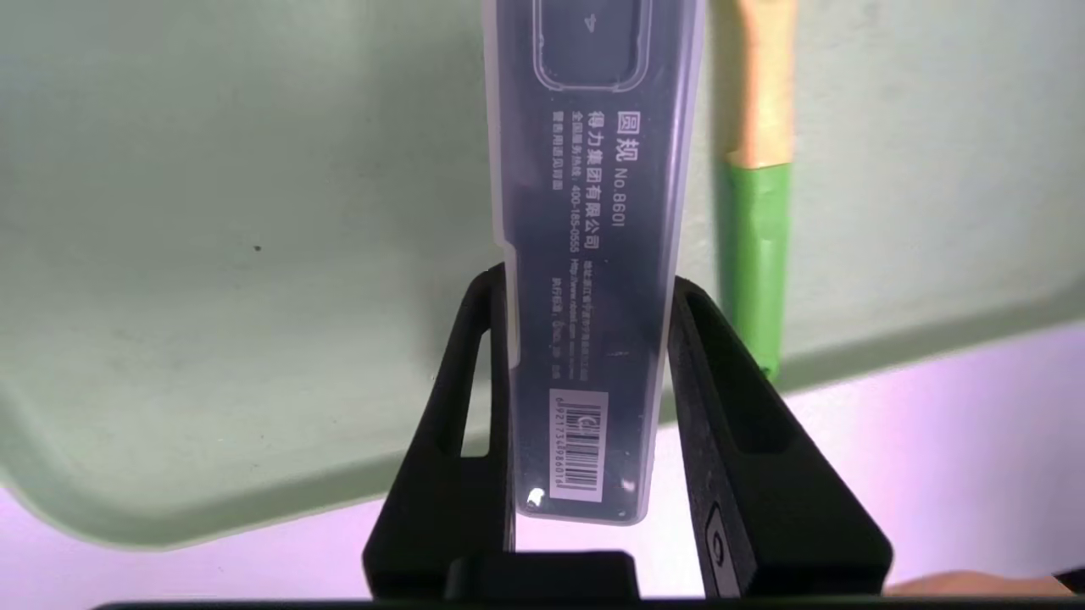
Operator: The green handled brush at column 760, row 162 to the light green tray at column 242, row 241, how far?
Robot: ~144 mm.
